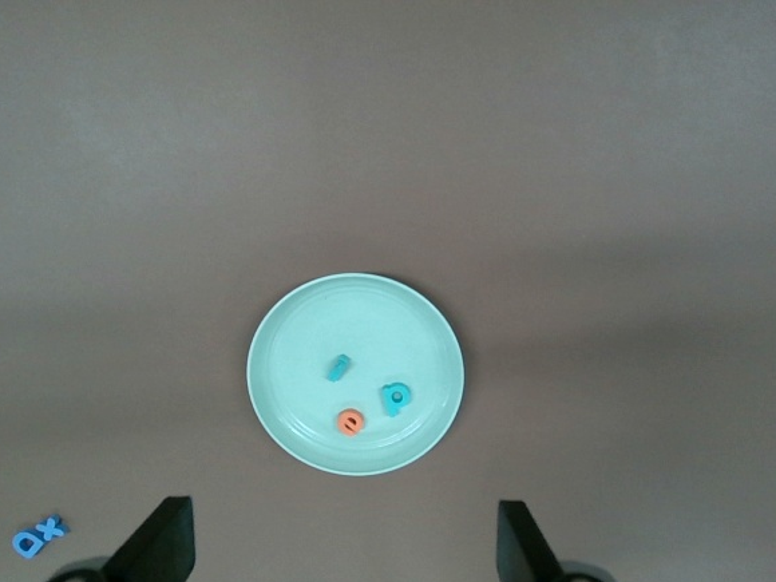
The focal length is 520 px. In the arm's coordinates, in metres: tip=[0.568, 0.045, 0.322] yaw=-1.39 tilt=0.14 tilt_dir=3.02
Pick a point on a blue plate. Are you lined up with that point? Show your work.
Blue plate: pixel (364, 317)
Spot straight below the gripper: (383, 300)
Error right in the image ≈ -0.017 m
Error up in the image ≈ -0.017 m
Image right, in the arm's axes = (cos(yaw), sin(yaw)) = (cos(-1.39), sin(-1.39)) = (0.180, -0.984)
Image up, in the arm's axes = (-sin(yaw), cos(yaw)) = (0.984, 0.180)
Move = error right × image right + error up × image up = -0.017 × (0.180, -0.984) + (-0.017) × (0.984, 0.180) = (-0.020, 0.014) m
Target = tip + move = (0.568, 0.045) + (-0.020, 0.014) = (0.548, 0.059) m
Length of the move = √((-0.020)² + 0.014²) = 0.024 m
Lined up (within 0.02 m)? 0.024 ≥ 0.02, so no
